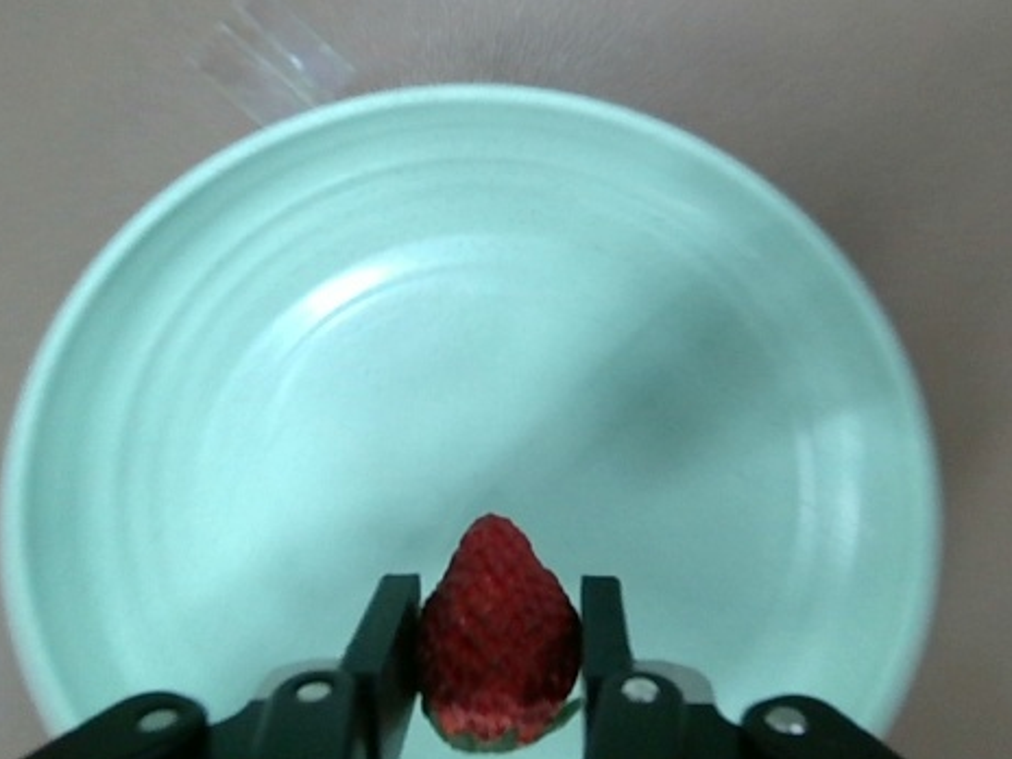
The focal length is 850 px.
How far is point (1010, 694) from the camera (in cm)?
21.7
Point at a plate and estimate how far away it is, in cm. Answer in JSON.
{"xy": [173, 341], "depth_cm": 17.9}
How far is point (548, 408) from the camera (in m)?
0.196
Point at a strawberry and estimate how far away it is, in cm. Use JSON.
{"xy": [494, 629], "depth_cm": 14.0}
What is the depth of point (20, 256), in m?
0.190
